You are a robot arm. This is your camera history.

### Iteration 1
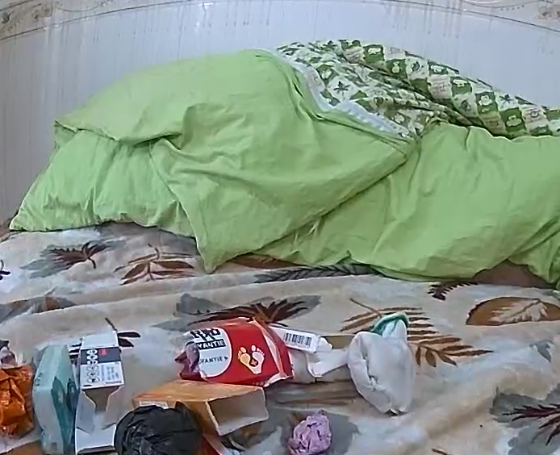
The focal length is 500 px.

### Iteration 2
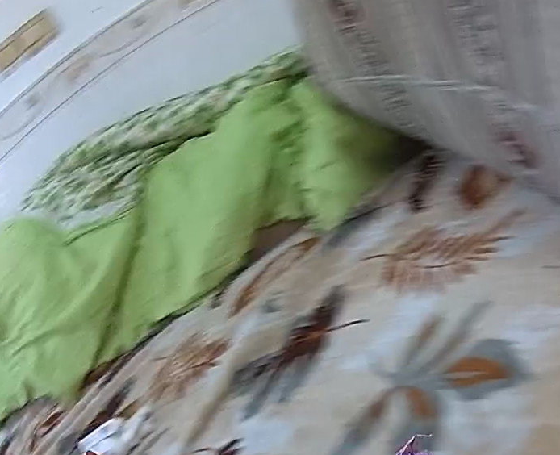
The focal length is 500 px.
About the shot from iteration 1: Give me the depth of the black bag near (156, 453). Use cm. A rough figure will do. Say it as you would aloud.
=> twenty-three centimetres
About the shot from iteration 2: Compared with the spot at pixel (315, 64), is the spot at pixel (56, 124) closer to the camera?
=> no
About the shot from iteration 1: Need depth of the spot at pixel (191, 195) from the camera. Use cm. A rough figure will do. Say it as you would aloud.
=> seventy-one centimetres
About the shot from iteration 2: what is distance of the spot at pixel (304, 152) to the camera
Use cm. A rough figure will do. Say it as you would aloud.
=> eighty-seven centimetres
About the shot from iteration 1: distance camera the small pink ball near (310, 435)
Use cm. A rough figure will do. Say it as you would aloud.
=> thirty-one centimetres
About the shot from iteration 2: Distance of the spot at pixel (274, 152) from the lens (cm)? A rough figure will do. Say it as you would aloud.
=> eighty-four centimetres
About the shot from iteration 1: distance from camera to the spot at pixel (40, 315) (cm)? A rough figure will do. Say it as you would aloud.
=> forty-nine centimetres
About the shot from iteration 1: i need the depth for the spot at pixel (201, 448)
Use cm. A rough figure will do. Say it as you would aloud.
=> twenty-eight centimetres
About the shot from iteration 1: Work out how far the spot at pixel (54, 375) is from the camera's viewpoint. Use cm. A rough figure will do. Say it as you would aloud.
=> thirty-one centimetres
